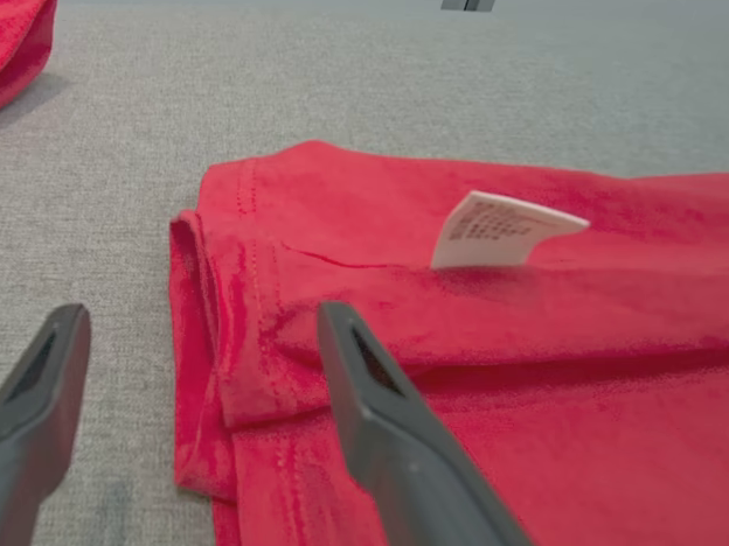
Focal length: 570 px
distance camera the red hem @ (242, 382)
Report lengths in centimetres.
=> 13.8 cm
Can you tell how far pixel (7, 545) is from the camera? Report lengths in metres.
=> 0.059 m
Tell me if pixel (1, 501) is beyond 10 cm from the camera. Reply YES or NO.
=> NO
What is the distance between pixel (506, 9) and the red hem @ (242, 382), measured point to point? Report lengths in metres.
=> 0.716 m
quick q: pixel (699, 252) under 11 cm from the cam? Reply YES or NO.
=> NO
